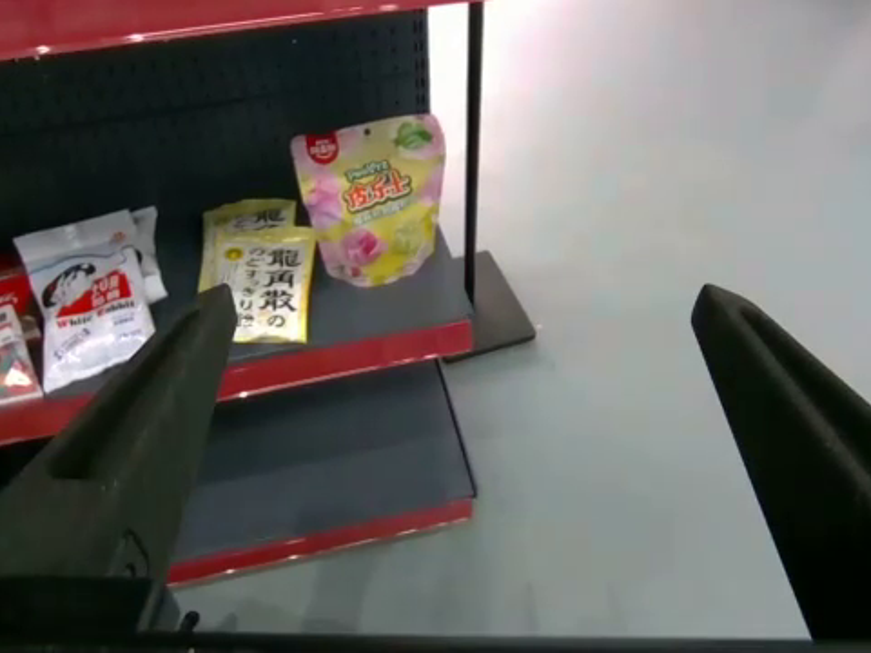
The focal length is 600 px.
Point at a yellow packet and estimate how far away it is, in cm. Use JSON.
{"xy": [258, 256], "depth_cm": 77.1}
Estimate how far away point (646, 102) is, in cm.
191.7
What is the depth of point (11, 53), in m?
0.38
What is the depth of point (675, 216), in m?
1.64
